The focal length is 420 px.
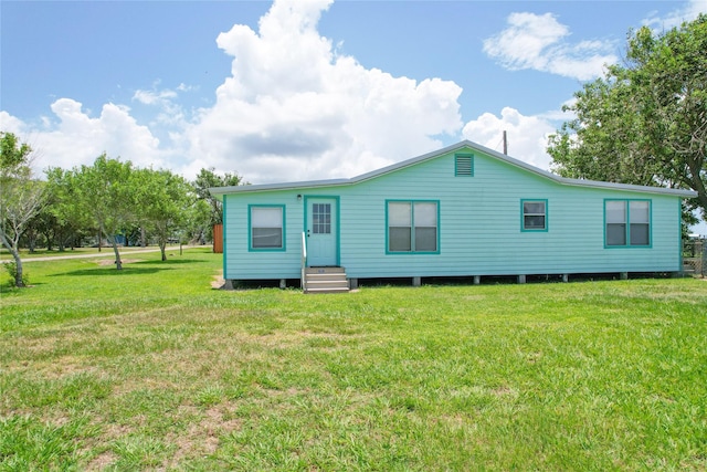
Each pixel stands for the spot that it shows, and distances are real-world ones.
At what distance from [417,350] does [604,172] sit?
18778 mm

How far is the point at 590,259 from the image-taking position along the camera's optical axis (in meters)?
12.6

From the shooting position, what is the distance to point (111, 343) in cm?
514

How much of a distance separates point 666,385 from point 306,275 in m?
7.87

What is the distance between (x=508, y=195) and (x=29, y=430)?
11618 mm

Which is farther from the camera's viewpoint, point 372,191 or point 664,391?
point 372,191

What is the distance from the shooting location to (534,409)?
3164 mm

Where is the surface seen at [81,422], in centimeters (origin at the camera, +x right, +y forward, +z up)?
(-197, 302, -135)

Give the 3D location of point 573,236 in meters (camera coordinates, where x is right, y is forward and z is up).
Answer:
(6.56, 12.41, 0.00)

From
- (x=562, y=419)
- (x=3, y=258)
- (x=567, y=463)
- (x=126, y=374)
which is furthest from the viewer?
(x=3, y=258)

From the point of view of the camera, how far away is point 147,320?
6.60 m

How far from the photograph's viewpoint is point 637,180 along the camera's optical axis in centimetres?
1850

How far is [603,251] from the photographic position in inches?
497

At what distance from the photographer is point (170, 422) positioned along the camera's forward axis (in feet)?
9.95

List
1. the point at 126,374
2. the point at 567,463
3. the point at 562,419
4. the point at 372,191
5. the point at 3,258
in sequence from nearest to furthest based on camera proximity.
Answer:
the point at 567,463 < the point at 562,419 < the point at 126,374 < the point at 372,191 < the point at 3,258

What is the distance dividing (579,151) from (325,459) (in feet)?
70.4

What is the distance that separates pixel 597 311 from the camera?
7.02 metres

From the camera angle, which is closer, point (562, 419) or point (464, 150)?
point (562, 419)

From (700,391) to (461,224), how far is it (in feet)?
28.1

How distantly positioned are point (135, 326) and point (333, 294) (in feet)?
15.1

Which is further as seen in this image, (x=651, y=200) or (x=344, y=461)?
(x=651, y=200)

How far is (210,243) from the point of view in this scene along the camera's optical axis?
61.9 meters

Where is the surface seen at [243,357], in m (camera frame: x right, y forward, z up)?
(-1.19, 4.50, -1.31)
